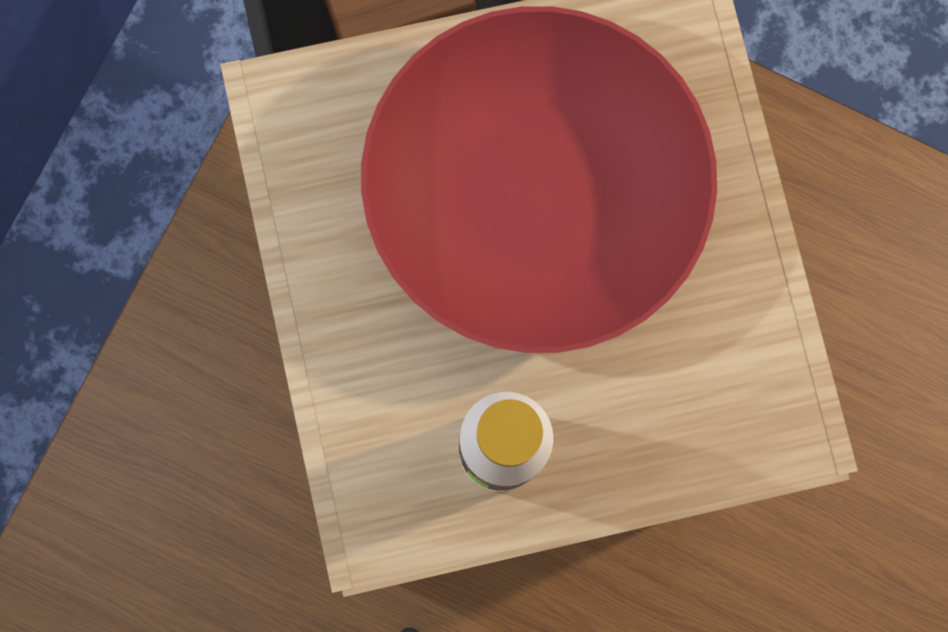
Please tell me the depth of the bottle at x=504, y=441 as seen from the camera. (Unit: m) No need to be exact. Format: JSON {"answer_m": 0.7}
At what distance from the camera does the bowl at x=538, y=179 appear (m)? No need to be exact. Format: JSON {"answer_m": 0.8}
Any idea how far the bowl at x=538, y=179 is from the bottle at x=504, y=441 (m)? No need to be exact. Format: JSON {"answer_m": 0.2}
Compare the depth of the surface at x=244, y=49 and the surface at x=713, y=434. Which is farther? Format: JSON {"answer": "surface at x=244, y=49"}
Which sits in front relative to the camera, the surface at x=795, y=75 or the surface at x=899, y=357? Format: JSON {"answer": "surface at x=899, y=357"}
